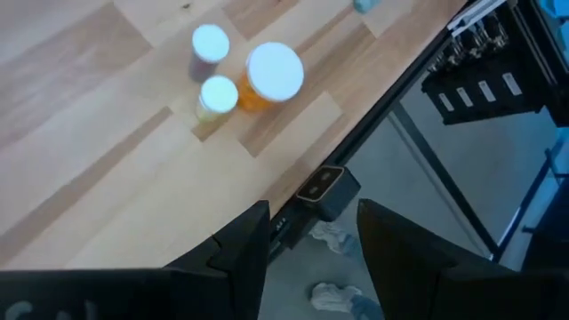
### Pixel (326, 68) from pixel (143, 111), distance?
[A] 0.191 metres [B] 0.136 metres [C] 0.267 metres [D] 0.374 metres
A

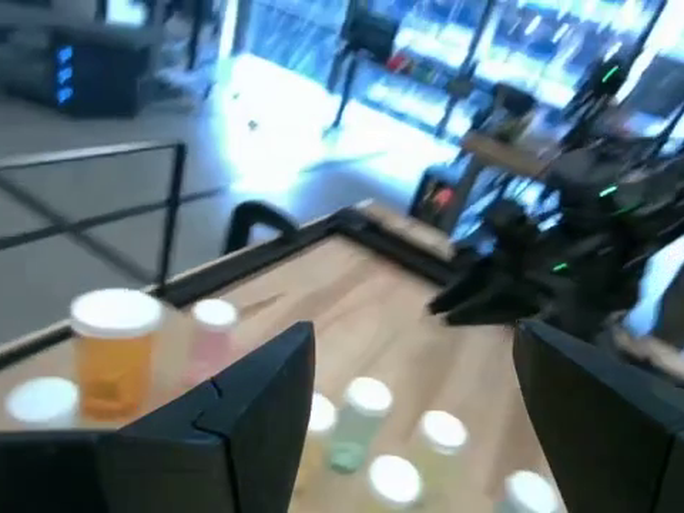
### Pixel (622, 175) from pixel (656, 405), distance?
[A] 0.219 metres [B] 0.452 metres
B

